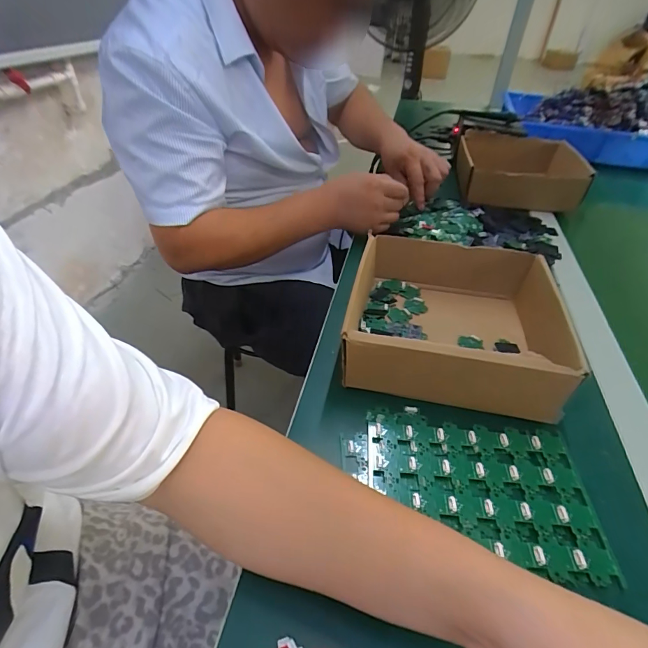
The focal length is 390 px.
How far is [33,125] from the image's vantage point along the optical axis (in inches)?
43.86

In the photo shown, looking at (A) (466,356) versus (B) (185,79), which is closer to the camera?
(A) (466,356)

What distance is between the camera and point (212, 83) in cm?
55.1

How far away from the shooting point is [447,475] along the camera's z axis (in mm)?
327

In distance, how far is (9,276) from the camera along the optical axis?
0.633 ft

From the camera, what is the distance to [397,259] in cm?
51.0

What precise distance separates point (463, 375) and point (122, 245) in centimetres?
162.9

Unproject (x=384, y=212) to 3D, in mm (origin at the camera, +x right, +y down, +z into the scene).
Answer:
(93, -171, 604)

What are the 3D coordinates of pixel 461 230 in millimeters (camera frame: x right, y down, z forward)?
(215, -146, 617)

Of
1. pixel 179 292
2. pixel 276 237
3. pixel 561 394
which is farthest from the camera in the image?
pixel 179 292

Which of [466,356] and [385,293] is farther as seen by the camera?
[385,293]

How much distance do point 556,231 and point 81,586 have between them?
0.76m

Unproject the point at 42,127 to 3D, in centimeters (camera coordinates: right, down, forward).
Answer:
(-80.2, -56.1, 112.3)

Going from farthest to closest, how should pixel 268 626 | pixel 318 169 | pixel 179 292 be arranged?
pixel 179 292
pixel 318 169
pixel 268 626

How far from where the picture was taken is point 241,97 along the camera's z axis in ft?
1.93

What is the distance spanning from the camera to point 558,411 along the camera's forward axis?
1.168 ft

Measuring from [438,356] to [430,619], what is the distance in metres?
0.19

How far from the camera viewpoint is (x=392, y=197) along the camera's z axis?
23.62 inches

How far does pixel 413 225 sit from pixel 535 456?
1.349 ft

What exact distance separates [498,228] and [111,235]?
1.50m

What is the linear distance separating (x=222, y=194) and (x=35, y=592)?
525mm

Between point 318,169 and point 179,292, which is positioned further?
point 179,292

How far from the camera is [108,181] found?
1460 millimetres
